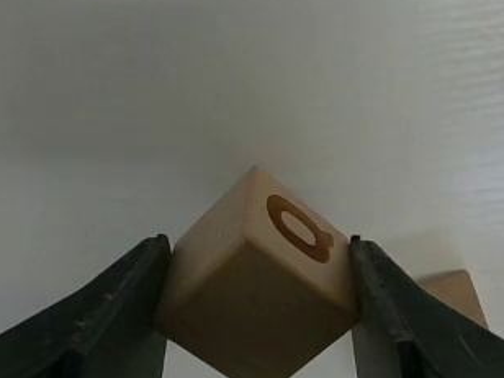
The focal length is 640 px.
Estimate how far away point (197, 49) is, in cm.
16.3
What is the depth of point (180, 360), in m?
0.204
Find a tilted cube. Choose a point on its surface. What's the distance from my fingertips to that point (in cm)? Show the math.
Where the fingertips would meet: pixel (258, 252), depth: about 14.9 cm
Tilted cube: pixel (257, 305), depth: about 11.9 cm
Ahead = object depth - fingertip depth = 11.9 - 14.9 = -3.0 cm
Right of the fingertips: about 0.1 cm
Down from the fingertips: about 0.6 cm
Straight-line distance = sqrt(ahead^2 + right^2 + down^2) = sqrt((-3.0)^2 + 0.1^2 + 0.6^2) = 3.1 cm
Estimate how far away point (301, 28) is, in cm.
15.9
